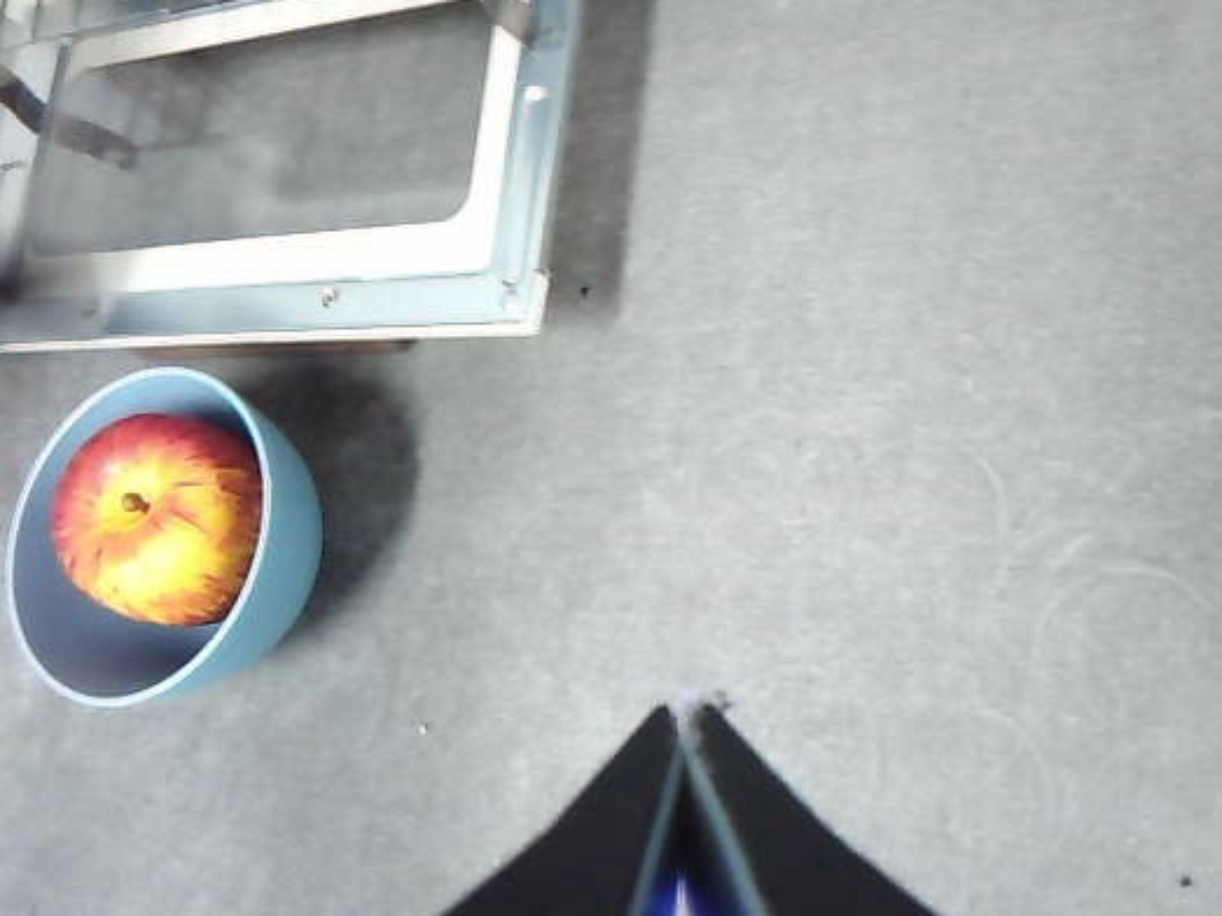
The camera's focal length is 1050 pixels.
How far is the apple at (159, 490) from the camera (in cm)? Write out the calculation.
Real size ≈ 7.1 cm
Opposite edges: (139, 617), (172, 417)
Size in the image = √((172 - 139)² + (617 - 417)²) = 203 px
Distance from the camera = focal length · real size / size in the image = 1050 · 7.1 / 203 = 36.7 cm
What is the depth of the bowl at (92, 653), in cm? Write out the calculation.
Real size ≈ 11.9 cm
Opposite edges: (8, 581), (309, 481)
Size in the image = √((309 - 8)² + (581 - 481)²) = 317 px
Distance from the camera = focal length · real size / size in the image = 1050 · 11.9 / 317 = 39.4 cm
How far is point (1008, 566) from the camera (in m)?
0.315
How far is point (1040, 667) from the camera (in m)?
0.306
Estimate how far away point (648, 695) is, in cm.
35.0
